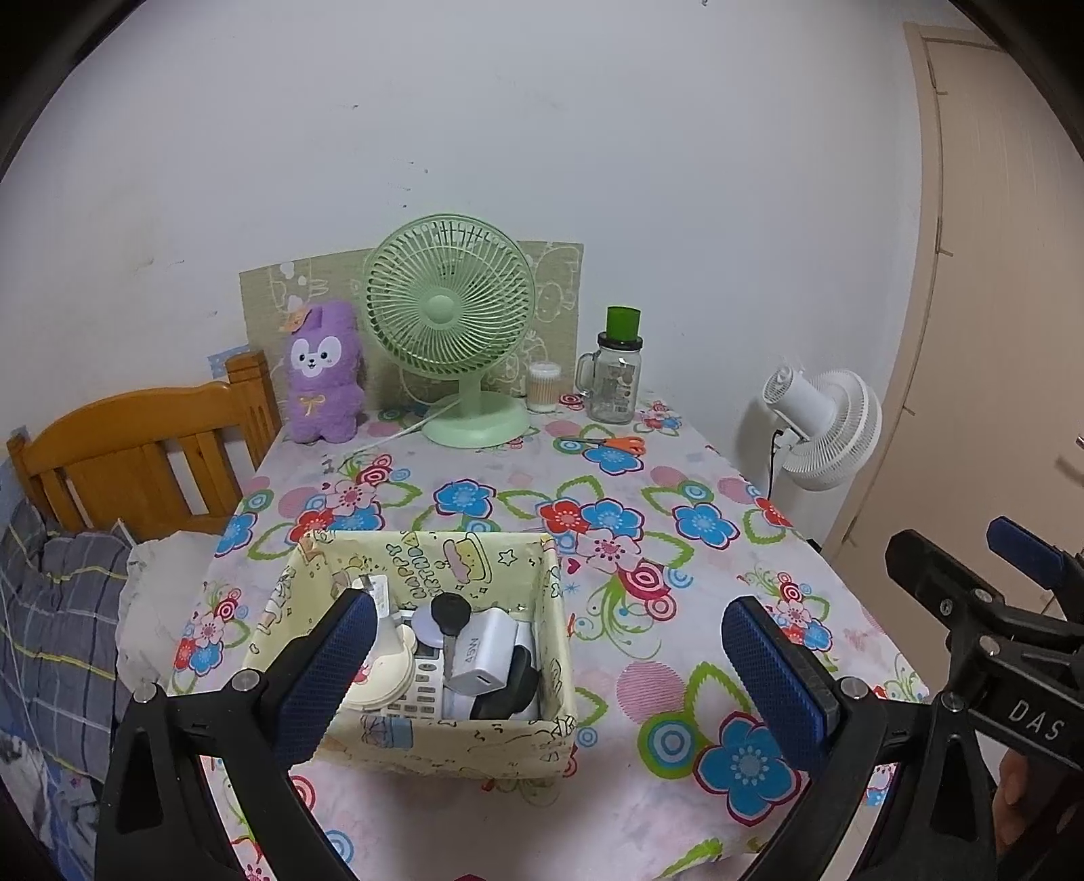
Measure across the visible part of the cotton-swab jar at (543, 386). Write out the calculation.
Physical span ≈ 8.6 cm
Endpoints: (541, 412), (545, 362)
Span in pixels = sqrt((545 - 541)^2 + (412 - 362)^2) = 50 px
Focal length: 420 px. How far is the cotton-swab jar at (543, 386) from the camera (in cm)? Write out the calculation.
Distance = focal length * physical span / span in pixels = 420 * 8.6 / 50 = 72.2 cm
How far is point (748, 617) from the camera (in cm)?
9.4
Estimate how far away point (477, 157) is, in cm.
51.7
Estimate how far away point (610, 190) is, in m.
0.593
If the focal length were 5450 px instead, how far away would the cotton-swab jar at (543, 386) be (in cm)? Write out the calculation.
Distance = focal length * physical span / span in pixels = 5450 * 8.6 / 50 = 937.4 cm
